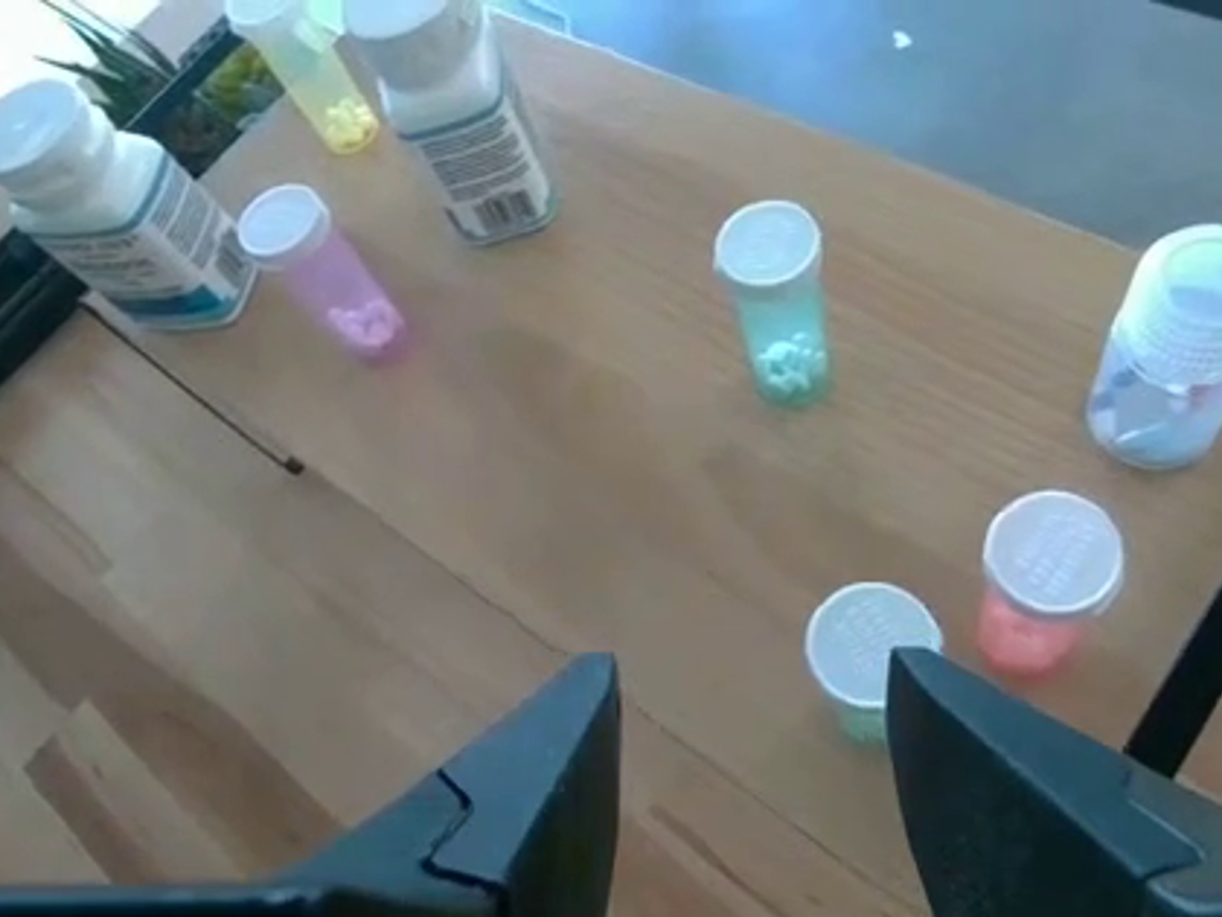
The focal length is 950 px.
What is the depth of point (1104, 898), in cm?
6.4
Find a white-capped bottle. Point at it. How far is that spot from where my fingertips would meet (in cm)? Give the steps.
Where the fingertips would meet: at (767, 689), depth ≈ 10.9 cm
White-capped bottle: at (114, 208), depth ≈ 29.7 cm
Forward = object depth - fingertip depth = 29.7 - 10.9 = 18.8 cm
Right of the fingertips ≈ -18.9 cm
Down from the fingertips ≈ -12.0 cm
Distance = sqrt(forward^2 + right^2 + down^2) = sqrt(18.8^2 + (-18.9)^2 + (-12.0)^2) = 29.2 cm
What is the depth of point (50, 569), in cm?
50.8
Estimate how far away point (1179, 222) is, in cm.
136.3
